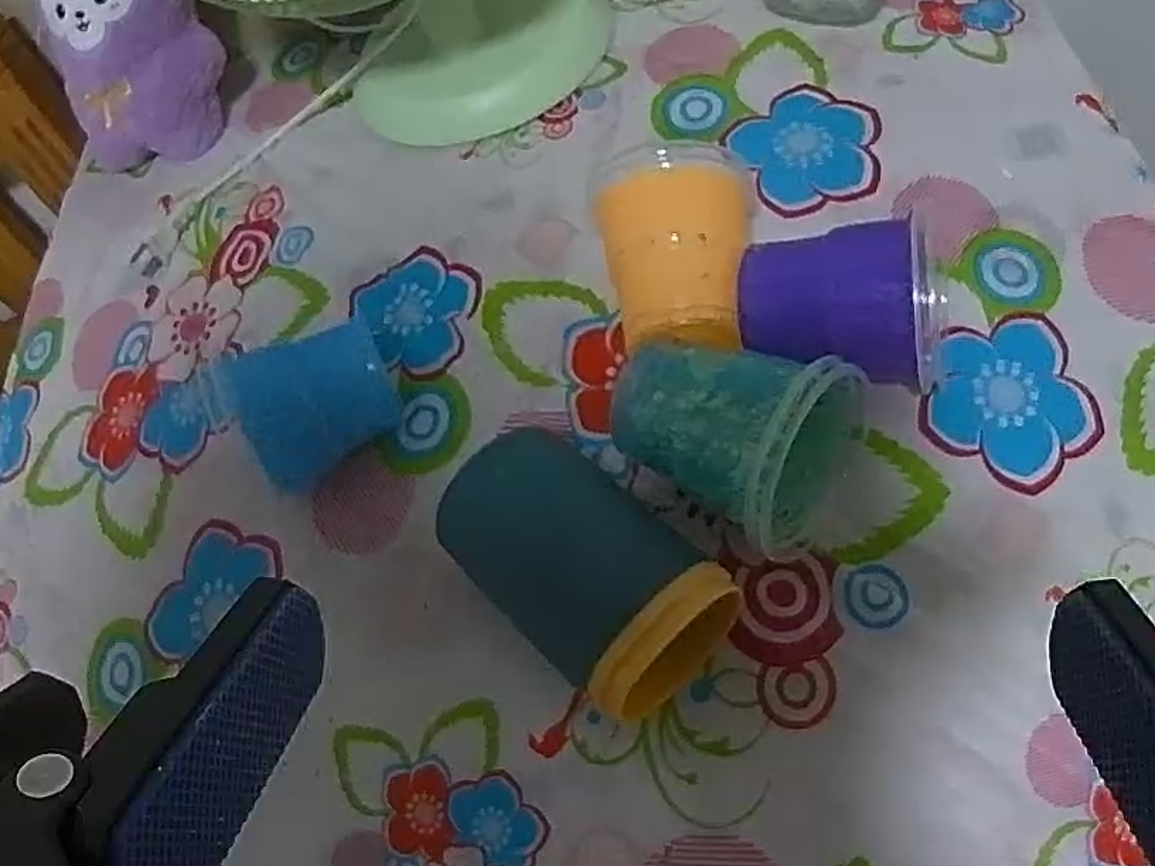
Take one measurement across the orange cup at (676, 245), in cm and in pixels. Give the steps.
Real span ≈ 6.0 cm
Endpoints: (604, 247), (748, 245)
Apparent span = √((748 − 604)² + (247 − 245)²) = 144 px
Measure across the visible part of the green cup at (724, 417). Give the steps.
Real span ≈ 9.1 cm
Endpoints: (623, 366), (834, 473)
Apparent span = √((834 − 623)² + (473 − 366)²) = 237 px
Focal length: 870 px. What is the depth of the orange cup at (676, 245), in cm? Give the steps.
Depth = focal length × real span / apparent span = 870 × 6.0 / 144 = 36.2 cm
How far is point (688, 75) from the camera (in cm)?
49.1
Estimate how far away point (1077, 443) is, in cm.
33.8
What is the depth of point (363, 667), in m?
0.331
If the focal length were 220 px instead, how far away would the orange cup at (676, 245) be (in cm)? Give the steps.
Depth = focal length × real span / apparent span = 220 × 6.0 / 144 = 9.2 cm
